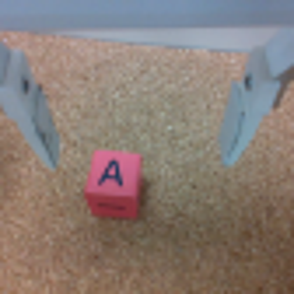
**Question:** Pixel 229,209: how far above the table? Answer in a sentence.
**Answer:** It's 0.0 inches up.

